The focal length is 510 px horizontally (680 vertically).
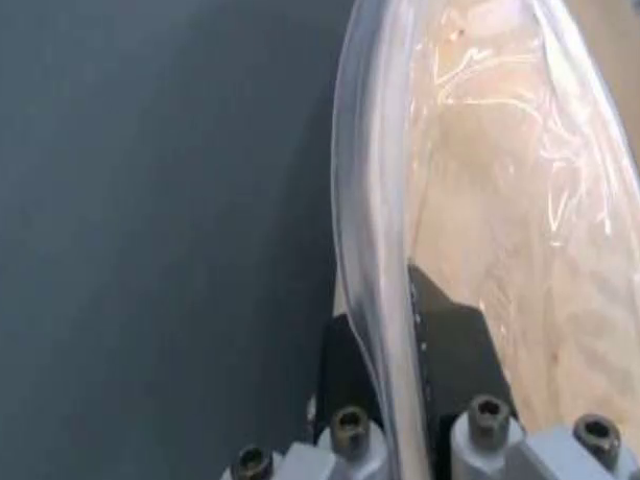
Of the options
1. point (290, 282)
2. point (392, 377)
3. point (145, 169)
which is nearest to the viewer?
point (392, 377)

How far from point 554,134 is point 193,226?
141 mm

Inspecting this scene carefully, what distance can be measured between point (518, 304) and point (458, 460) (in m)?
0.11

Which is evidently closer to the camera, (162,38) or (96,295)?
(96,295)

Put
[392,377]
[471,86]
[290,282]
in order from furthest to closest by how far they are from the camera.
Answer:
[471,86] → [290,282] → [392,377]

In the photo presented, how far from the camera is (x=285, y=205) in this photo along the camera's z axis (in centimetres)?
15.7

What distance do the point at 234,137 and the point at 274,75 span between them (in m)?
0.03

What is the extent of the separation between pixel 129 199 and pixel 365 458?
0.07 m

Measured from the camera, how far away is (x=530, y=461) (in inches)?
3.18

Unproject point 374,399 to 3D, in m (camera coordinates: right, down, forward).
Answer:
(0.012, 0.026, 0.108)

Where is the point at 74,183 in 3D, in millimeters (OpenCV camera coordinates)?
(-55, -9, 117)

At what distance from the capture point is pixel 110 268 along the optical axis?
4.68 inches

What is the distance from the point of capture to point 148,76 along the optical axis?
0.441ft

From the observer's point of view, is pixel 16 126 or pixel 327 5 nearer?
pixel 16 126

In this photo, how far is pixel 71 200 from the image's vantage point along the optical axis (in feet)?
0.38

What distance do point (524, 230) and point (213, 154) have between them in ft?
0.40

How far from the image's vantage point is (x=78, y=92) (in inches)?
4.80

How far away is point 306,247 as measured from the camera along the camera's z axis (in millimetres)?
161

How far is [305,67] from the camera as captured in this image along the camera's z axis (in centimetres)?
17.6

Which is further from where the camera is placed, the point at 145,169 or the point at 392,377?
the point at 145,169

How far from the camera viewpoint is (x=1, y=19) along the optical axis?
0.377 ft

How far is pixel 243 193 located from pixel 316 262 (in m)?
0.03

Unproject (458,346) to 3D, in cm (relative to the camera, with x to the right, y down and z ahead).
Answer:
(3.2, 1.9, 11.6)
